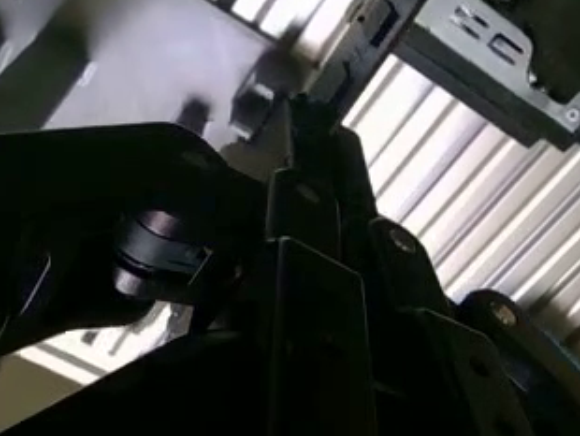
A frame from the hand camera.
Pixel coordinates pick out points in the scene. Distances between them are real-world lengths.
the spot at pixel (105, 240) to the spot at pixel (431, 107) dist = 341 mm
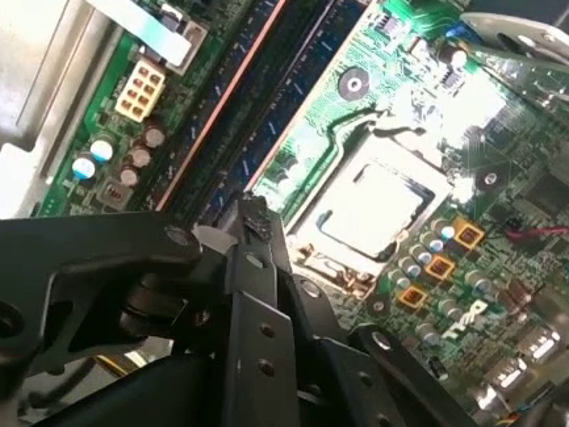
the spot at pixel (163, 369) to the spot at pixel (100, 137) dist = 128 mm
